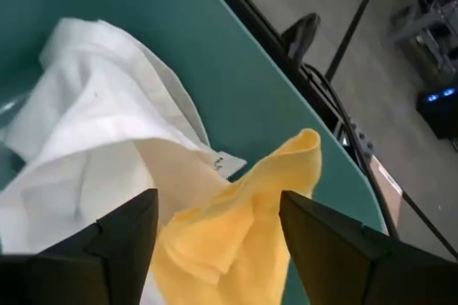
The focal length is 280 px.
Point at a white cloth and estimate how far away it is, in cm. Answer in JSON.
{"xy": [103, 135], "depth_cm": 11.8}
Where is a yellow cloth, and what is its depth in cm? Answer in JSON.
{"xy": [220, 263], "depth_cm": 12.8}
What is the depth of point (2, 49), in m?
0.168
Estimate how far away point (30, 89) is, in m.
0.204
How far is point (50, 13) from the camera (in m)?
0.172
